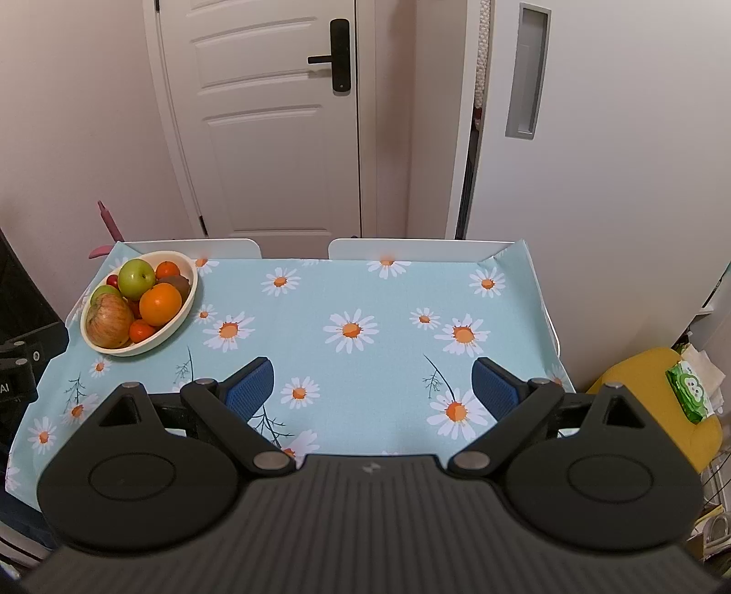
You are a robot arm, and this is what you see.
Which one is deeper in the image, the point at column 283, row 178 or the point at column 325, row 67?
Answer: The point at column 283, row 178.
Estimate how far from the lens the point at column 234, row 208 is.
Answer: 146.3 cm.
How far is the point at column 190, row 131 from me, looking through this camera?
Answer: 119.8 cm.
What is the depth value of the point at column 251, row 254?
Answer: 49.9 cm.
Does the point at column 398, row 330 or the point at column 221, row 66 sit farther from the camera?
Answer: The point at column 221, row 66.
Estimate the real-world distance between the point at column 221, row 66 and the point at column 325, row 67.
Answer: 41.2 cm.
